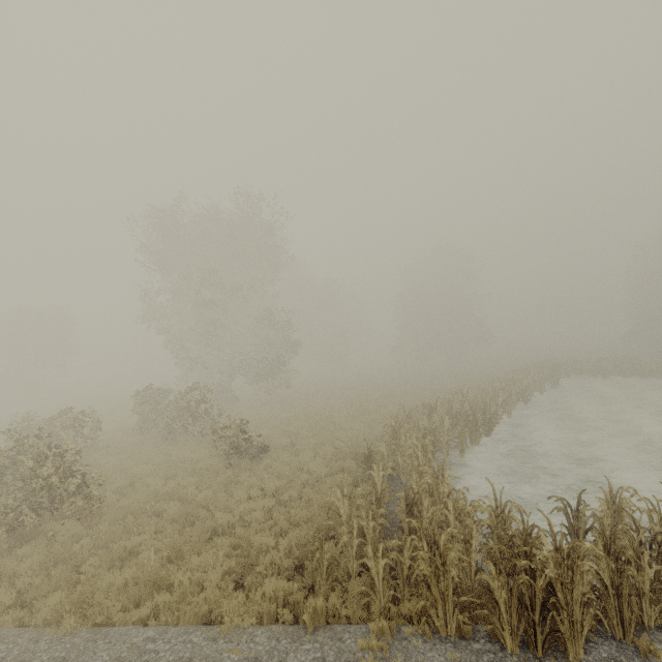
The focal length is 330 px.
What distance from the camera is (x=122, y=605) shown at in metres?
6.34

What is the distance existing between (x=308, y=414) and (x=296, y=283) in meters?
29.5

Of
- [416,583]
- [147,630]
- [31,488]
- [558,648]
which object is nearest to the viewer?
[558,648]

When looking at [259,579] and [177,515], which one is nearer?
[259,579]

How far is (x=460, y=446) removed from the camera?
13.6 m

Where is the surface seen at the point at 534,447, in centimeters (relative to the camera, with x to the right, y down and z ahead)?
(895, 513, 1458)

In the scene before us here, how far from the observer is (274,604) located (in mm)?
6117

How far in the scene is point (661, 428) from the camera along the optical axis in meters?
16.5

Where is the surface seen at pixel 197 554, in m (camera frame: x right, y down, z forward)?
(-3.00, 5.02, 7.42)

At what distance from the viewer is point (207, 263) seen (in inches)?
938

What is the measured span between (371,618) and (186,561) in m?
4.40

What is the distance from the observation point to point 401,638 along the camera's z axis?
5.07m

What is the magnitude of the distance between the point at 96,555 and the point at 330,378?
33008 mm

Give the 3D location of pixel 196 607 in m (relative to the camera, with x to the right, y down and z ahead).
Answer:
(-2.62, 5.37, 6.42)

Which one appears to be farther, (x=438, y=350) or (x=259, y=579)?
(x=438, y=350)

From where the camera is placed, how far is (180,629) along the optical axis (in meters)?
5.52

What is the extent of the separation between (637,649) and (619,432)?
14968 mm

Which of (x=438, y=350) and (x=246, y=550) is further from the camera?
(x=438, y=350)

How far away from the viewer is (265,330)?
2762 centimetres

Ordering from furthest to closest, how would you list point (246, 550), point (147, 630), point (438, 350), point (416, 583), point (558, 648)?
1. point (438, 350)
2. point (246, 550)
3. point (416, 583)
4. point (147, 630)
5. point (558, 648)

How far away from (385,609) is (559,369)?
30.9 meters

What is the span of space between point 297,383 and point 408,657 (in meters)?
33.8
